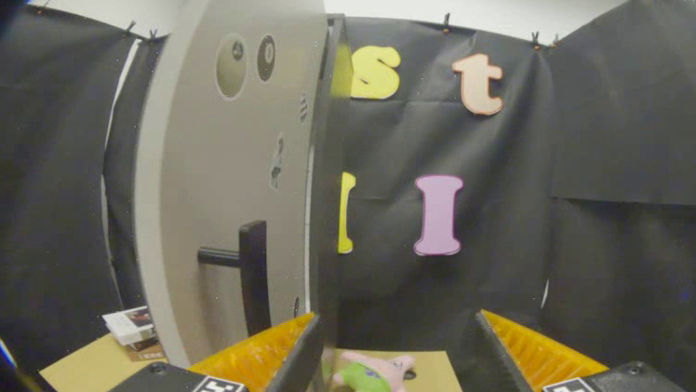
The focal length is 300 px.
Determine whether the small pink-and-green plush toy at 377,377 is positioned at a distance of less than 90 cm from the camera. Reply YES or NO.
YES
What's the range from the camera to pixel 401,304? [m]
1.051 m
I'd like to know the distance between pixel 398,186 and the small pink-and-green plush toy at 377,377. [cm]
70.0 cm
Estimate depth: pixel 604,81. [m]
0.648 m
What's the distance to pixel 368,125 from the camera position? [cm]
105.1 cm
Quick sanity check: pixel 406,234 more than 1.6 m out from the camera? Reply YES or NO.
NO
